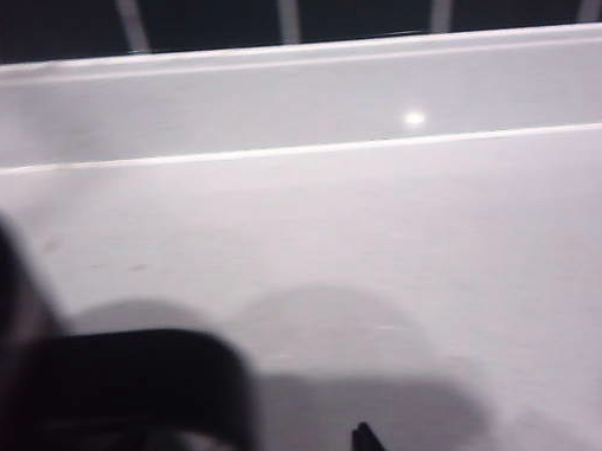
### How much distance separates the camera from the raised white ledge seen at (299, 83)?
28.4 centimeters from the camera.

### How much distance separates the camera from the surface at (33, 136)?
29.6 centimeters from the camera.

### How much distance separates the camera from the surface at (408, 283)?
23.1 centimeters from the camera.

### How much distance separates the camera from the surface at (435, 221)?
25.9 centimeters from the camera.

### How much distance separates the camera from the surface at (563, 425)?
17.9 centimeters from the camera.

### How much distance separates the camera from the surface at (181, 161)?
30.8 centimeters from the camera.

